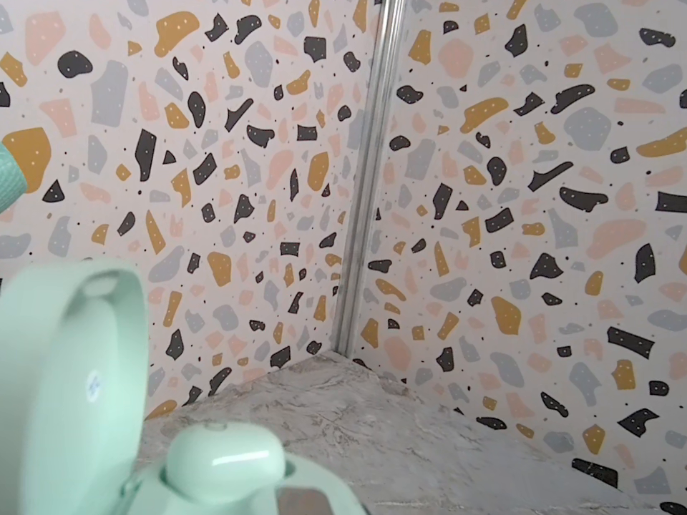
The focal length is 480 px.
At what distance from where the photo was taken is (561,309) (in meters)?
0.822

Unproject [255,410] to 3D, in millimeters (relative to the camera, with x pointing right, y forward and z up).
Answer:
(-135, 707, -216)

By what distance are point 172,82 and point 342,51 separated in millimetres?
347

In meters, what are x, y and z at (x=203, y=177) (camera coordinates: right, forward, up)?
(-0.197, 0.641, 0.103)

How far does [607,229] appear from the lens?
78.6cm

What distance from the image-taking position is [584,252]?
2.630 feet

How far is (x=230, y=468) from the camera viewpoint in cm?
7.8

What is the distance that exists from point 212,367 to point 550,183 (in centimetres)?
58.4

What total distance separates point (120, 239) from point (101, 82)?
174 millimetres

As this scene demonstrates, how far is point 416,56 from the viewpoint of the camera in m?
0.894

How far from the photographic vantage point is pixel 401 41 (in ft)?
2.955

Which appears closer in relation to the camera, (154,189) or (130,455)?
(130,455)

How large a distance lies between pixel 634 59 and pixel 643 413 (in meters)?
0.457

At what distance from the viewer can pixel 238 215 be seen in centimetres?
71.4

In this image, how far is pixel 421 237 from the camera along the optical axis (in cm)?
92.7

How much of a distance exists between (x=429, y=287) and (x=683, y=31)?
0.466m

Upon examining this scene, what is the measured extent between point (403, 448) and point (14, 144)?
606 millimetres

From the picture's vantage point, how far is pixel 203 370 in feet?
2.392

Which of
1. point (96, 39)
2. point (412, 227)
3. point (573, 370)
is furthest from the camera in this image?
point (412, 227)

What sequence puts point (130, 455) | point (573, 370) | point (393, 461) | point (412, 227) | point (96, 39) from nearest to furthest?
point (130, 455), point (96, 39), point (393, 461), point (573, 370), point (412, 227)

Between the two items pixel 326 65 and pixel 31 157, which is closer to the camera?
pixel 31 157

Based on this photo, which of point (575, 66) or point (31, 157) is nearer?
point (31, 157)

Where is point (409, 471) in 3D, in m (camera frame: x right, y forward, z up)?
(0.078, 0.653, -0.261)
